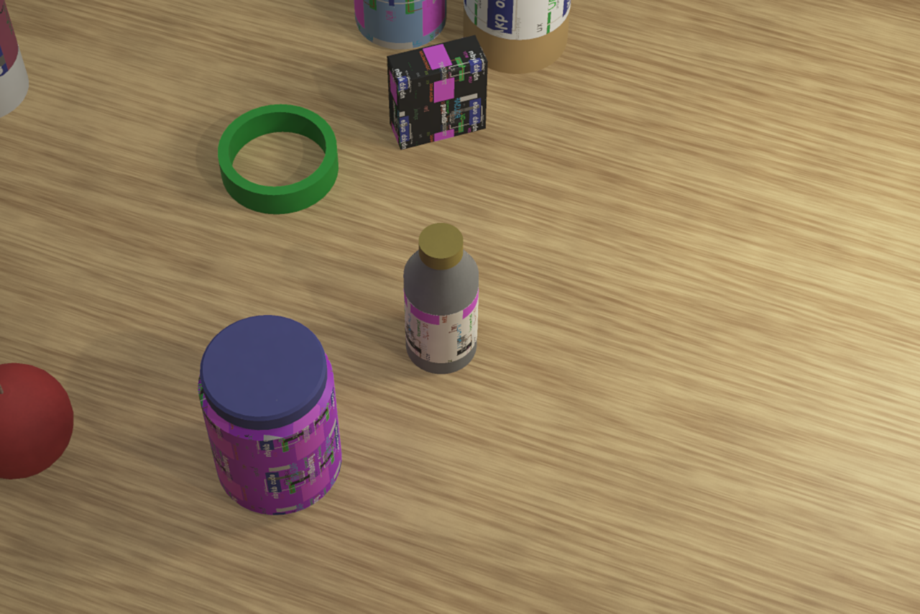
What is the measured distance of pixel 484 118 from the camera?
1281mm

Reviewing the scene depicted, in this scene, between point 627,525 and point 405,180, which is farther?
point 405,180

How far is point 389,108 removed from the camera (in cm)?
127.6

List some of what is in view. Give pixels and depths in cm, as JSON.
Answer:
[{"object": "bottle", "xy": [440, 301], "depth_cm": 108.6}, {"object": "box", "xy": [437, 91], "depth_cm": 123.7}]

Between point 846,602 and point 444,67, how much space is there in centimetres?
49.1

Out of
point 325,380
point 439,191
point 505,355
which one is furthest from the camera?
point 439,191

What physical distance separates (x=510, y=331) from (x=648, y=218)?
0.15 meters

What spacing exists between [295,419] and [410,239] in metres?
0.27

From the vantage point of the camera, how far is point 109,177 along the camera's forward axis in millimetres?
1261

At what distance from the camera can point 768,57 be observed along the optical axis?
1.34 m

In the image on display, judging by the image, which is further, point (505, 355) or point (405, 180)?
point (405, 180)

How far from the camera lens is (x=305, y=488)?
106.7 centimetres

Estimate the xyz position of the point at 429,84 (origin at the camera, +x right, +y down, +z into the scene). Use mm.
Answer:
(-23, -170, 1227)

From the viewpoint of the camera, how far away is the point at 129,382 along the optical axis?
3.780 feet

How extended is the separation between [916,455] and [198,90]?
0.63 m

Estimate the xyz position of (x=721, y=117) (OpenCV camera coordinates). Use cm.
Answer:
(21.3, -15.4, 130.2)

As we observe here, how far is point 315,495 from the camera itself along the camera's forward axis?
1.08 meters

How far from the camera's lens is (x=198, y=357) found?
1.17 metres
